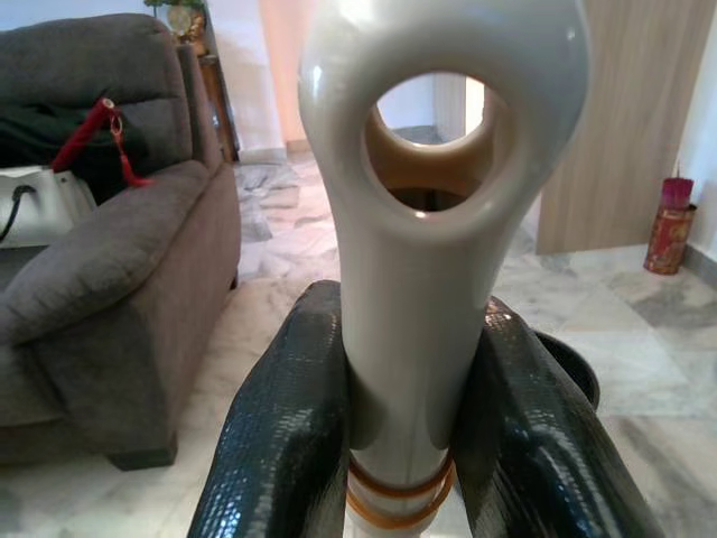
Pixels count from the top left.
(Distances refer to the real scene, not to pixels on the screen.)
1. Please give distance of the point at (87, 118) from the point at (148, 196). Reply in plain English.
The segment joining the point at (87, 118) and the point at (148, 196) has a length of 21.0 cm.
2. Estimate how far the point at (409, 484) lies from the point at (403, 462) in the physical scene. Reply in plain English.
A straight line from the point at (403, 462) to the point at (409, 484) would be 0.7 cm long.
3. For this image, determine the depth of the point at (409, 484). Reply in plain English.
The point at (409, 484) lies at roughly 8.2 cm from the camera.
4. In this picture, how far from the camera is the point at (403, 462)? Reply in plain English.
The range from the camera to the point at (403, 462) is 7.8 cm.
5. How far does the camera sit from the point at (87, 118)? Reply in plain English.
Along the camera's viewing axis, the point at (87, 118) is 99.1 cm out.
6. If I'm looking through this camera, how far away is the point at (148, 196)? Reply in plain English.
The point at (148, 196) sits 101.1 cm from the camera.
7. What is the distance between the camera and the point at (164, 299)? Reply in plain English.
The point at (164, 299) has a depth from the camera of 90.7 cm.
